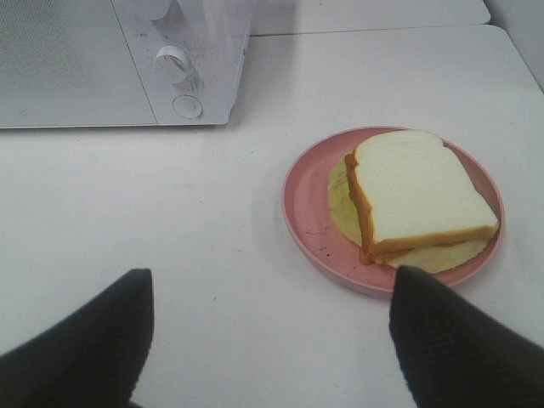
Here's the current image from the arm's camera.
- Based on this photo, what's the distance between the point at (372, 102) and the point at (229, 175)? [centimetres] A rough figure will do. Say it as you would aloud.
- Twenty-two centimetres.
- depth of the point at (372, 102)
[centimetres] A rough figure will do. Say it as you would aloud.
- Fifty-seven centimetres.
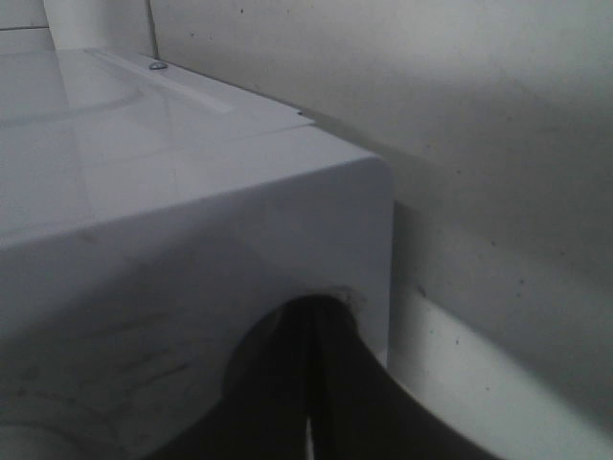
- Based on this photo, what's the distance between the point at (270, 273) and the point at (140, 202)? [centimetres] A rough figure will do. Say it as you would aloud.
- Three centimetres.
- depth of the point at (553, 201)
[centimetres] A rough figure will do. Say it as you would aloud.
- Ten centimetres.
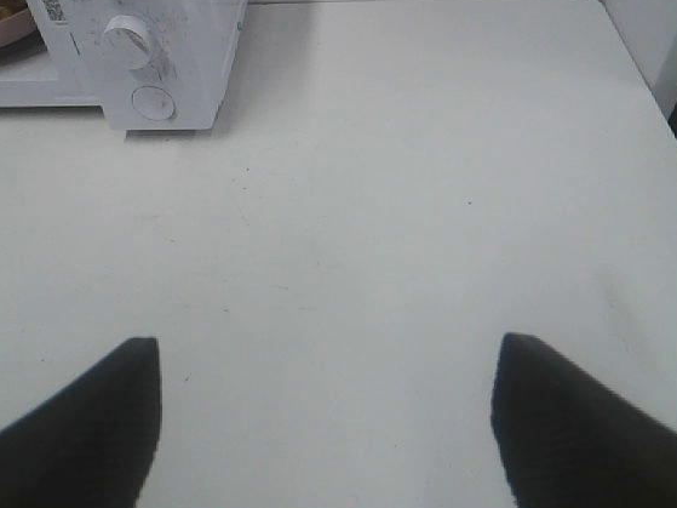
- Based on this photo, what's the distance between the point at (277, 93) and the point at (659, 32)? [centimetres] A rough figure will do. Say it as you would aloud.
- Thirty-six centimetres.
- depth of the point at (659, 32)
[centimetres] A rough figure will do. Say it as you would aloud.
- Fifty-six centimetres.
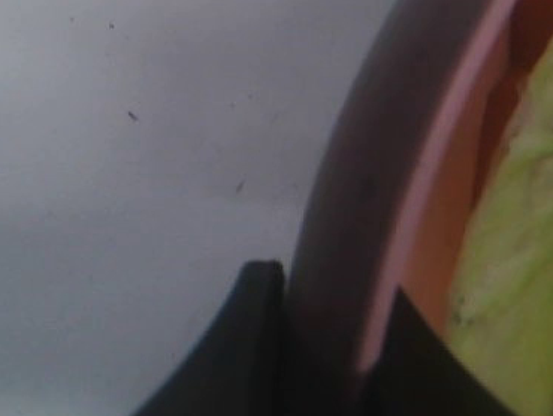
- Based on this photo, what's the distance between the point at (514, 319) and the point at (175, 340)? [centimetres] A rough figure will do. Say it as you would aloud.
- Eighteen centimetres.
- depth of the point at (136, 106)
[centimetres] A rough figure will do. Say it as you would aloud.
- Twenty-four centimetres.
